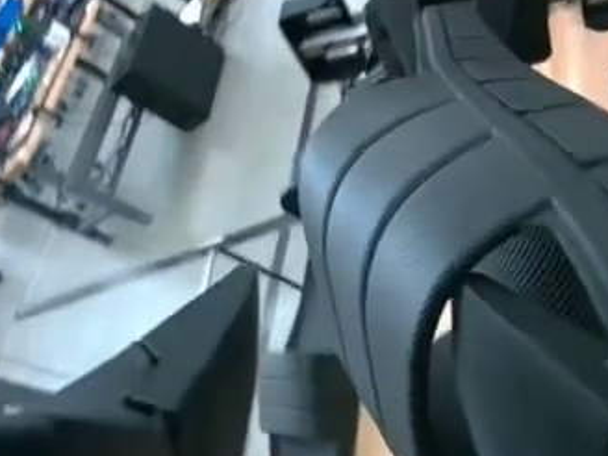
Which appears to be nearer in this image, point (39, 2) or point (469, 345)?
point (469, 345)

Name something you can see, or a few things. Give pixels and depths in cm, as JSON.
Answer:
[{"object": "strap", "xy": [403, 273], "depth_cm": 10.9}]

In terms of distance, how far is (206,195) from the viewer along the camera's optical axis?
3358mm

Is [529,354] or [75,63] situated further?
[75,63]

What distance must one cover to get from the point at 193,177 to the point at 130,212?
53.1 centimetres

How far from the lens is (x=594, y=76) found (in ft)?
1.849

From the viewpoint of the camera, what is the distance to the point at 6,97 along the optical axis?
3.710m

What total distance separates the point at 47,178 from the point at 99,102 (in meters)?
0.606

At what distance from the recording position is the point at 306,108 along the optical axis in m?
2.918

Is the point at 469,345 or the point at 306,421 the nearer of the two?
the point at 469,345

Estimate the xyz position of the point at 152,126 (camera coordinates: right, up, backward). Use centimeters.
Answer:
(-113.7, 76.4, -450.3)

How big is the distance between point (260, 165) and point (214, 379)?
9.774 feet

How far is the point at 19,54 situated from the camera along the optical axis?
3.777m

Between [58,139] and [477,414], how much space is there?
402.4cm

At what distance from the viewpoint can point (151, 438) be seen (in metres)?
0.056

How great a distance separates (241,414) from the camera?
0.091 meters

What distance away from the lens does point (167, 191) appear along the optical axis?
3811 mm

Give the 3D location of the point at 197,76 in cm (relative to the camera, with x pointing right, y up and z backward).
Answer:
(-67.5, 96.1, -377.2)
